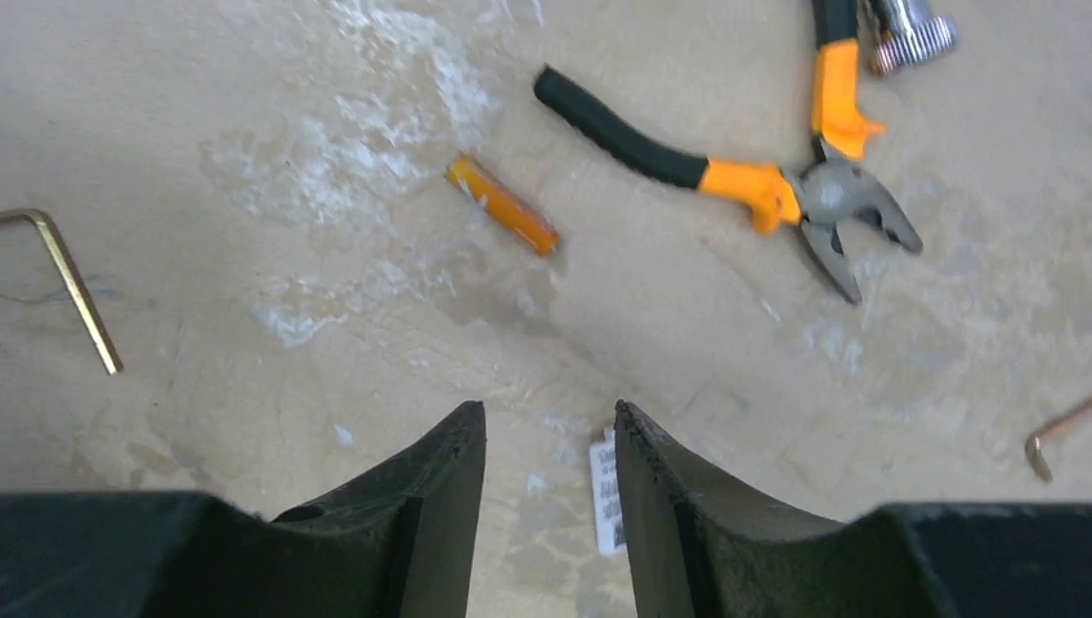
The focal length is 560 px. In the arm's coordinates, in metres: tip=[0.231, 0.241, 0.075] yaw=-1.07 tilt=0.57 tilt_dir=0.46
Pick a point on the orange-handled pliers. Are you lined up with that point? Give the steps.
Orange-handled pliers: pixel (824, 196)
Going straight down, the gripper lands at: (546, 349)
Error right in the image ~ 0.092 m
Error up in the image ~ 0.056 m
Image right, in the arm's axes = (cos(yaw), sin(yaw)) = (cos(-1.07), sin(-1.07)) = (0.480, -0.877)
Image up, in the arm's axes = (-sin(yaw), cos(yaw)) = (0.877, 0.480)
Move = error right * image right + error up * image up = 0.092 * (0.480, -0.877) + 0.056 * (0.877, 0.480) = (0.093, -0.054) m
Target = tip + move = (0.231, 0.241) + (0.093, -0.054) = (0.324, 0.187) m
Length of the move = sqrt(0.093**2 + (-0.054)**2) = 0.108 m
Lined up (within 0.02 m)? 0.108 >= 0.02, so no
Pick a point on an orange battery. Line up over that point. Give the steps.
Orange battery: pixel (468, 177)
Going straight down, the gripper lands at: (546, 349)
Error right in the image ~ -0.025 m
Error up in the image ~ 0.062 m
Image right, in the arm's axes = (cos(yaw), sin(yaw)) = (cos(-1.07), sin(-1.07)) = (0.480, -0.877)
Image up, in the arm's axes = (-sin(yaw), cos(yaw)) = (0.877, 0.480)
Move = error right * image right + error up * image up = -0.025 * (0.480, -0.877) + 0.062 * (0.877, 0.480) = (0.042, 0.052) m
Target = tip + move = (0.231, 0.241) + (0.042, 0.052) = (0.273, 0.293) m
Length of the move = sqrt(0.042**2 + 0.052**2) = 0.067 m
Lined up before the move (within 0.02 m)? 0.067 >= 0.02, so no
